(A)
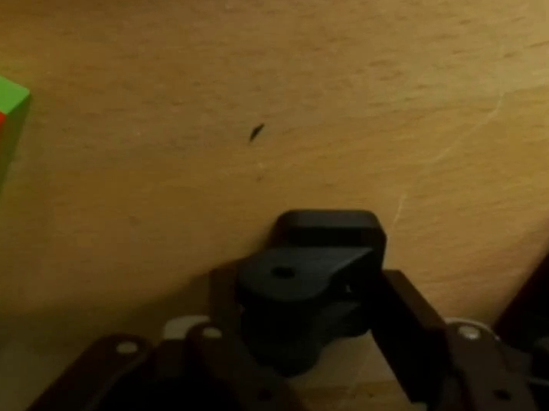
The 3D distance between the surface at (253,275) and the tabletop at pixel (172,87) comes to 2.1 in.
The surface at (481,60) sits 5.7 in from the camera.
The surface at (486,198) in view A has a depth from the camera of 6.5 in.
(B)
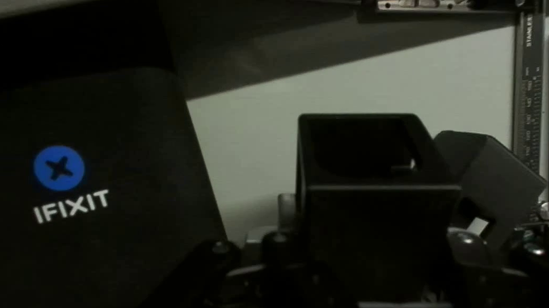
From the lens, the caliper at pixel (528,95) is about 9.3 in away.
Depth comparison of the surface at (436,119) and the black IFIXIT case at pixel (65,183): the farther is the surface at (436,119).
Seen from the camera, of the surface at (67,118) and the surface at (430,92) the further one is the surface at (430,92).
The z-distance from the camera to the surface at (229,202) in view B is 8.8 in.
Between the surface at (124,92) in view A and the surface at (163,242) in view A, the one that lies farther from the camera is the surface at (163,242) in view A.
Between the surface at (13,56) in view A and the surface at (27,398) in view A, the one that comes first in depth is the surface at (13,56) in view A.
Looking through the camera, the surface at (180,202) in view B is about 7.5 in away.
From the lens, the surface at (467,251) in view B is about 4.6 in away.
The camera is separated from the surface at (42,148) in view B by 6.8 in.
